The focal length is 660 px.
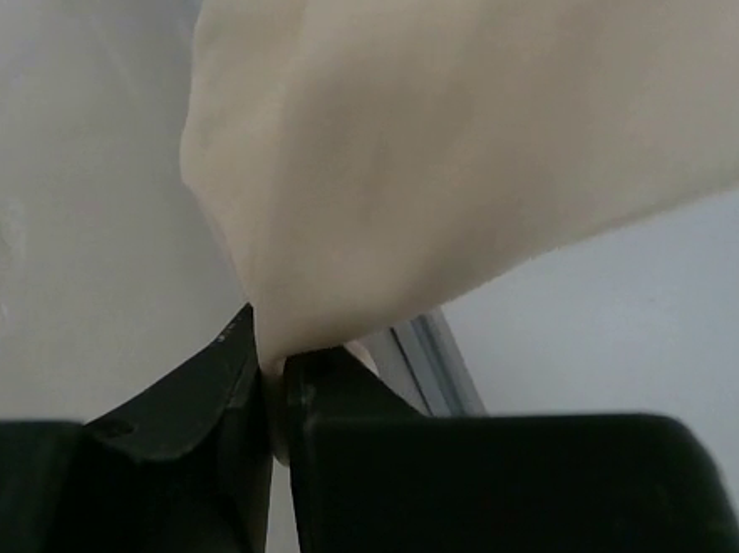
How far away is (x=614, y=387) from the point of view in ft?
0.777

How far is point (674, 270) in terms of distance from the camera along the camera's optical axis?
20.9cm

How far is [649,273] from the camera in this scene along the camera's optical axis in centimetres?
21.2

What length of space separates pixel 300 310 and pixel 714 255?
0.141 meters

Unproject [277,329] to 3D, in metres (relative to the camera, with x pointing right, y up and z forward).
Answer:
(-0.017, -0.009, 0.117)

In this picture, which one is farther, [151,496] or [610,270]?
[610,270]

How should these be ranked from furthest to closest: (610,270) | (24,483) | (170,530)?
(610,270) → (170,530) → (24,483)

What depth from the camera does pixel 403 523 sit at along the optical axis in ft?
0.103

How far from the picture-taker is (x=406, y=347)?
277 mm

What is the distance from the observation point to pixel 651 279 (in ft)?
0.699

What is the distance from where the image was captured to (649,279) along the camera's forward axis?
21.3cm

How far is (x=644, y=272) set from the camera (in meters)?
0.213

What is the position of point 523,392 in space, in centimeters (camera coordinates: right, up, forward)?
(5.7, -4.3, 25.4)

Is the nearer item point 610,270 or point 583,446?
point 583,446

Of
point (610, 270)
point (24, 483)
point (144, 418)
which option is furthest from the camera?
point (610, 270)

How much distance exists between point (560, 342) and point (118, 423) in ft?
0.617

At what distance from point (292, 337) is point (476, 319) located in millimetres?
142

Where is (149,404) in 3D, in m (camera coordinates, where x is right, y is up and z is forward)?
(-0.028, -0.017, 0.083)

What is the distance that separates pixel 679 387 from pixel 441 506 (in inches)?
8.62

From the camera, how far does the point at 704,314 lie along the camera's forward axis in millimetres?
211

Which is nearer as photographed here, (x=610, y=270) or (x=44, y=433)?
(x=44, y=433)
